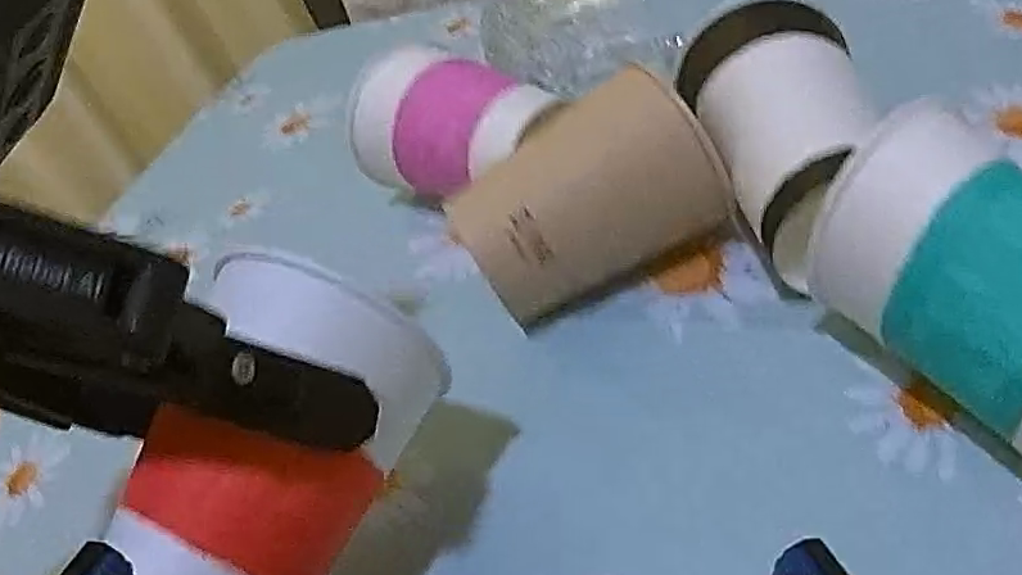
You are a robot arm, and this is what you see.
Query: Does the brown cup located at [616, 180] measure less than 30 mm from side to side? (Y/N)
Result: N
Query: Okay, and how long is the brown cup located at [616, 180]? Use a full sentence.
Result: Lengthwise, the brown cup located at [616, 180] comes in at around 87 mm.
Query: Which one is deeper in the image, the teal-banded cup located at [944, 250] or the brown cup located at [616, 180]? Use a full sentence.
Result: Ranking the brown cup located at [616, 180] and the teal-banded cup located at [944, 250] by depth, the farther comes out as the brown cup.
